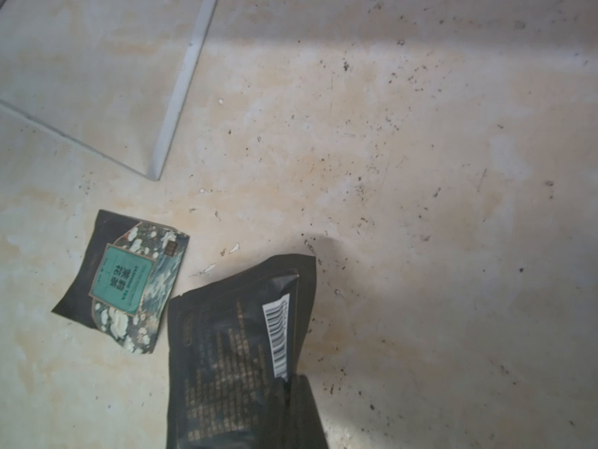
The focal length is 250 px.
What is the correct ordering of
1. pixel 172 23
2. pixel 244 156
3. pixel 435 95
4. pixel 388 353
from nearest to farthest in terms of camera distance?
pixel 388 353, pixel 435 95, pixel 244 156, pixel 172 23

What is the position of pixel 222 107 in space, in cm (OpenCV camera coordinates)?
(-5.6, -7.8, 18.5)

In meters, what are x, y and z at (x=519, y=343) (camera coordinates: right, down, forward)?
(0.101, 0.051, 0.116)

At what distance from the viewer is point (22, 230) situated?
21.4 centimetres

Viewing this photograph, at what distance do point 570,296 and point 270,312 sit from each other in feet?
0.439

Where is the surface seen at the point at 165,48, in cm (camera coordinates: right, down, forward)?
(-11.1, -13.5, 21.2)

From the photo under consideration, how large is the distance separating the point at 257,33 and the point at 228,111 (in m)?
0.059

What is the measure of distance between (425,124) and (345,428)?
158 millimetres

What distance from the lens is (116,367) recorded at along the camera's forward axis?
0.164m

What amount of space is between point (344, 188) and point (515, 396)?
0.398 ft

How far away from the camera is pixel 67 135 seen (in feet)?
0.731

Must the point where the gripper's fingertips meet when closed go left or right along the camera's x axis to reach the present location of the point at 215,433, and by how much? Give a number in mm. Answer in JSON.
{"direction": "left", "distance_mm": 28}

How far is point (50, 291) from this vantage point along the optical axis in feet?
0.632

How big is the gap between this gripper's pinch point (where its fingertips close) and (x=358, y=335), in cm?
5.3

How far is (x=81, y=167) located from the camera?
210 millimetres

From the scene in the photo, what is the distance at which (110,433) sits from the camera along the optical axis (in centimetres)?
15.6

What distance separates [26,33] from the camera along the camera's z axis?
0.882 ft

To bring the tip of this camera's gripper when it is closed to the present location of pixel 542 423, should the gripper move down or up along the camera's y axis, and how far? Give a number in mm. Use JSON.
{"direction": "down", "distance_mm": 24}

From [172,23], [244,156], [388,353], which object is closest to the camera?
[388,353]

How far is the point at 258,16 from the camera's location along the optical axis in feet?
0.633

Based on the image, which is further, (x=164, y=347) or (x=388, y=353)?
(x=164, y=347)

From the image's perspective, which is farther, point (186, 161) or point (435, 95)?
point (186, 161)

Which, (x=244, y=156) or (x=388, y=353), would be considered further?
(x=244, y=156)

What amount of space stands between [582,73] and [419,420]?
17.7cm

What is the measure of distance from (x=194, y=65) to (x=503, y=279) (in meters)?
0.240

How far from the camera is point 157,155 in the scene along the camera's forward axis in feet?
0.629

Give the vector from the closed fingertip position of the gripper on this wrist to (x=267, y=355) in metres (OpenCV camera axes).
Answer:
(-0.010, -0.009, 0.001)
